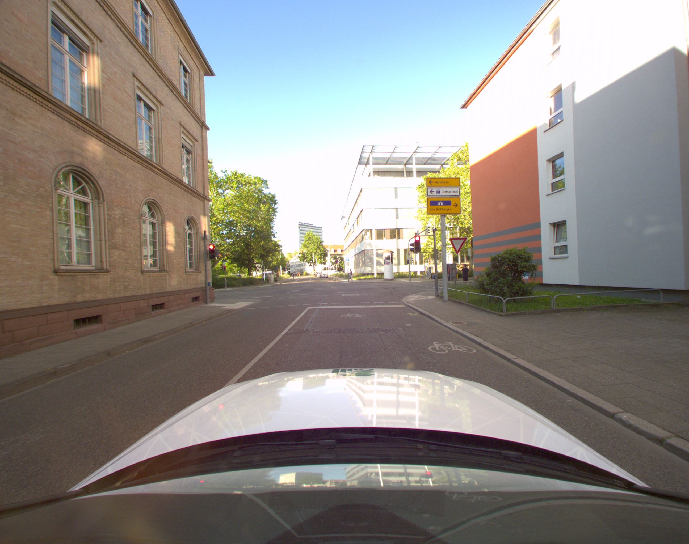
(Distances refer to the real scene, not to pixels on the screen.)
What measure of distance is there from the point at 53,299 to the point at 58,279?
50 cm

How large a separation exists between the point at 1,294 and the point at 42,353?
1.40 metres

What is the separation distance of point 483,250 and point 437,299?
6.46 metres

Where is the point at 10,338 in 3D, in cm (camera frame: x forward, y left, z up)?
(533, 701, -138)

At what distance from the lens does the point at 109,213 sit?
8.02 metres

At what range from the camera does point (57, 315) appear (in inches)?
248

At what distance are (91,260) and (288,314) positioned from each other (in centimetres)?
604

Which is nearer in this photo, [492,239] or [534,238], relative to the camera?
[534,238]

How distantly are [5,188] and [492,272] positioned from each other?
12.9 meters

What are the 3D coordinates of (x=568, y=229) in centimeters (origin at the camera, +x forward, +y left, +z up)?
(1046, -891, 162)

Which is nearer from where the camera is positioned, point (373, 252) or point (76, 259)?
point (76, 259)

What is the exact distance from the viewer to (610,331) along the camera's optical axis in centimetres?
526

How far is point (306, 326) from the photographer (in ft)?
24.1

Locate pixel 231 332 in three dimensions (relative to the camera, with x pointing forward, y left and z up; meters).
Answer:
(7.32, 3.34, -1.73)

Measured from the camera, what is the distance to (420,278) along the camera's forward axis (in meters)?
37.0

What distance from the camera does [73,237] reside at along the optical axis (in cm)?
708

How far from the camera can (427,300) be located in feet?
40.2

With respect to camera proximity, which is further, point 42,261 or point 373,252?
point 373,252

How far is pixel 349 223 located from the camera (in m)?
74.7

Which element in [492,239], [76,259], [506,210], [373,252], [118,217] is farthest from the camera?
[373,252]

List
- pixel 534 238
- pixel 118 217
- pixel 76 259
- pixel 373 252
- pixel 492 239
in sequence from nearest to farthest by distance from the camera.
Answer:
pixel 76 259
pixel 118 217
pixel 534 238
pixel 492 239
pixel 373 252

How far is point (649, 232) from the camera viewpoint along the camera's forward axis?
790 centimetres

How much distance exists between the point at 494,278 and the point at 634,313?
11.8ft
